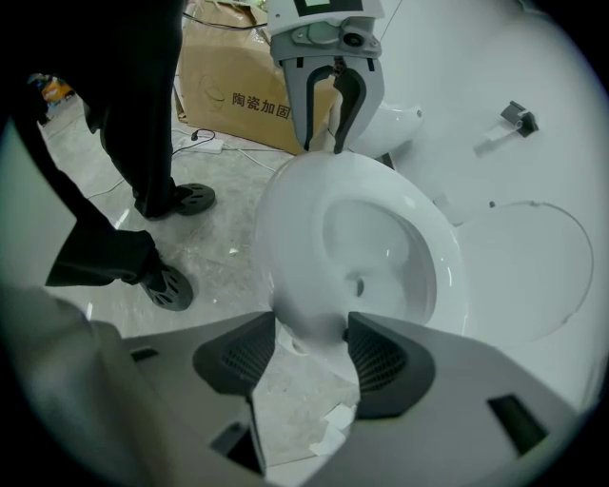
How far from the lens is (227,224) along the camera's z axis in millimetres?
531

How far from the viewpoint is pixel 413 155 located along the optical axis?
3.280 ft

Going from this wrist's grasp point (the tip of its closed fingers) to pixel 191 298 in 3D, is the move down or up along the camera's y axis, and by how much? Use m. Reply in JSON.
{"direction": "down", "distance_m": 0.136}

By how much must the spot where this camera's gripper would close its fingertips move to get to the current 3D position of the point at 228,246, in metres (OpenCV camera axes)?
(-0.293, -0.029, 0.399)

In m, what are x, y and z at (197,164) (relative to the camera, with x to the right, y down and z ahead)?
(-0.537, -0.373, 0.548)

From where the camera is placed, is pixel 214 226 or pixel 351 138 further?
pixel 214 226

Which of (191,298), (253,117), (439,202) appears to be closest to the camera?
(191,298)

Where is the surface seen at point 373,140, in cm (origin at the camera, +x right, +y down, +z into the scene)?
(53.3, -81.2, 96.2)

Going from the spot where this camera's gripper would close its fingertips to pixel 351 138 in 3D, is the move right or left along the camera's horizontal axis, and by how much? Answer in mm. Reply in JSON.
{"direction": "right", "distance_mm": 58}

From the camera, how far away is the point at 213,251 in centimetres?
47.7

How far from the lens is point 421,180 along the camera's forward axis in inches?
35.19

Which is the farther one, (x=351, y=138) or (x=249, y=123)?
(x=249, y=123)

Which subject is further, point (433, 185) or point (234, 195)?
point (433, 185)

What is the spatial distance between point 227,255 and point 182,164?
0.532m

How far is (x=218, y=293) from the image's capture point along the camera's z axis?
435mm

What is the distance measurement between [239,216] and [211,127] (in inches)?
24.84

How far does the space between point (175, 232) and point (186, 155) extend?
0.430 metres

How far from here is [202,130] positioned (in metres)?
0.607

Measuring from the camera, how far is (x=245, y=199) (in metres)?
0.595

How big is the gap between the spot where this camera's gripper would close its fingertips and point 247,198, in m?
0.608

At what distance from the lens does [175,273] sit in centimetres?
36.3

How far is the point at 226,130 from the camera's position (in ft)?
2.117

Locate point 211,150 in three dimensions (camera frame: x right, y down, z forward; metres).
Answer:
(-0.492, -0.461, 0.583)

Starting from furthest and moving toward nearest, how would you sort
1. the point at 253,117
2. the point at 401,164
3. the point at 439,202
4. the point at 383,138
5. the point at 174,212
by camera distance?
the point at 401,164, the point at 383,138, the point at 439,202, the point at 253,117, the point at 174,212

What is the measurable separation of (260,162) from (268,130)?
0.615 ft

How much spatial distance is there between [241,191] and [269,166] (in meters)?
0.226

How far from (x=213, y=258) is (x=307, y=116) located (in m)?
0.527
